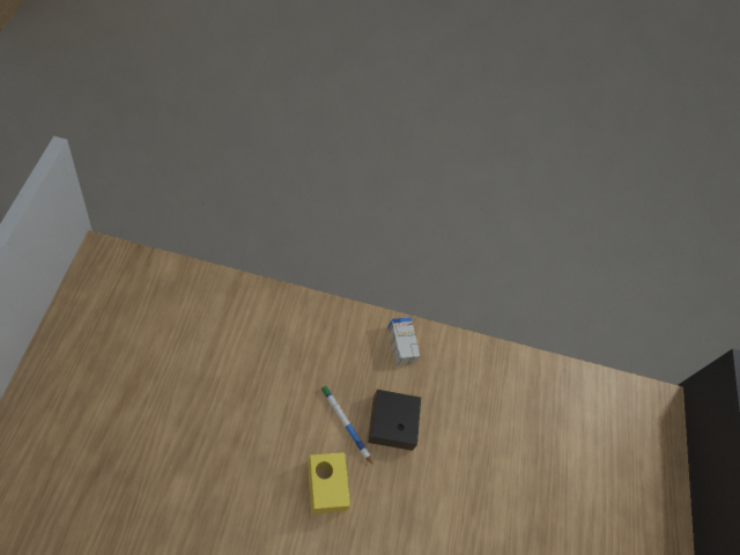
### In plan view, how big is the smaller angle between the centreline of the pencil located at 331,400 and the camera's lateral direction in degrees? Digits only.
56

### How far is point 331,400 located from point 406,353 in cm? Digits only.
15

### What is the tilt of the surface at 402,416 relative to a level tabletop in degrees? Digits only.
0

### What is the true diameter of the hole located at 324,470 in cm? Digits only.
3

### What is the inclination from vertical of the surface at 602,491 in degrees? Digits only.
90

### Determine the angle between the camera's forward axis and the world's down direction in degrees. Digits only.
33

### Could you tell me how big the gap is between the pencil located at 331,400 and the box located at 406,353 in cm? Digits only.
13

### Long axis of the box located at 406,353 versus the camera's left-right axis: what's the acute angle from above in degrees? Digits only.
80

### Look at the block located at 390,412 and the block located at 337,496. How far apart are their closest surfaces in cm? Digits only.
5

